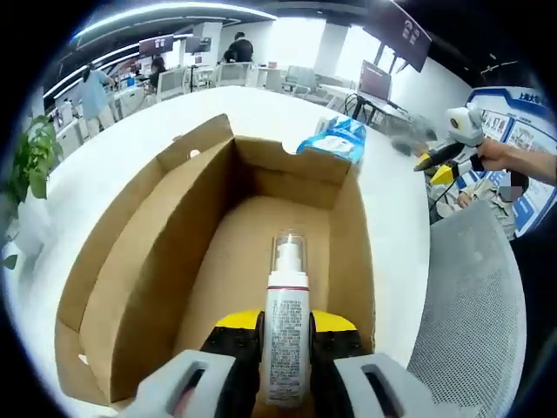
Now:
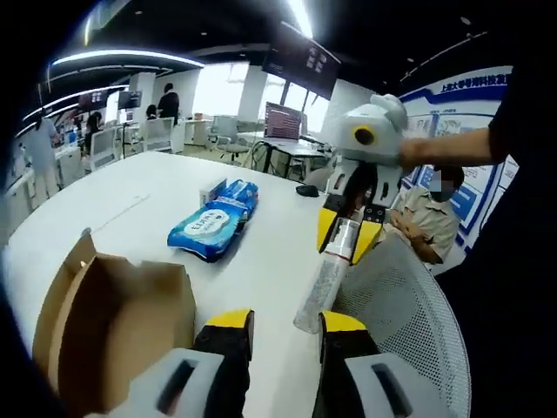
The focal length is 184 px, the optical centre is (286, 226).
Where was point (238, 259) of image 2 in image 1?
[360, 183]
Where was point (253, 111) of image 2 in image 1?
[331, 66]
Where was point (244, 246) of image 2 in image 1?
[362, 174]
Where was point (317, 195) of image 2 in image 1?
[409, 154]
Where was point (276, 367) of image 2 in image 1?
[398, 282]
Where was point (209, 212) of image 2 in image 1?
[332, 137]
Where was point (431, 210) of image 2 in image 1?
[495, 205]
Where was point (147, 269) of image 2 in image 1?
[310, 157]
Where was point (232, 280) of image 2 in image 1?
hidden
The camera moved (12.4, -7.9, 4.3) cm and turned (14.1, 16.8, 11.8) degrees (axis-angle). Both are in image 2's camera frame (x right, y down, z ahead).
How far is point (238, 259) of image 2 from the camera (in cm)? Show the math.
Match in image 1: (360, 183)
Lens distortion: too large to triangulate
Depth ~ 34.3 cm
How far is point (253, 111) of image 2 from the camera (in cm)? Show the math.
Match in image 1: (331, 66)
Lens distortion: too large to triangulate
Depth ~ 372.9 cm
